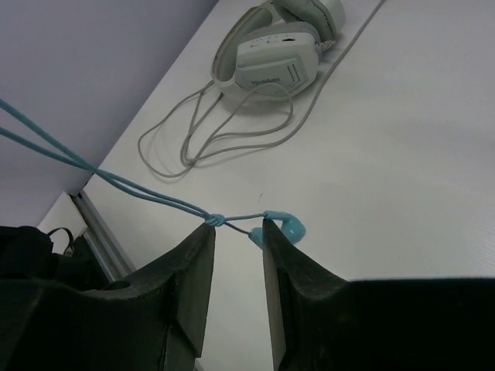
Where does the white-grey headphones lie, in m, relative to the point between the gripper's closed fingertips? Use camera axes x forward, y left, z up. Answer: (0.205, -0.020, 0.179)
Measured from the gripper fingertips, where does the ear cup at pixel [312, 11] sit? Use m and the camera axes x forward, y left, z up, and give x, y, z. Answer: (0.210, -0.080, 0.228)
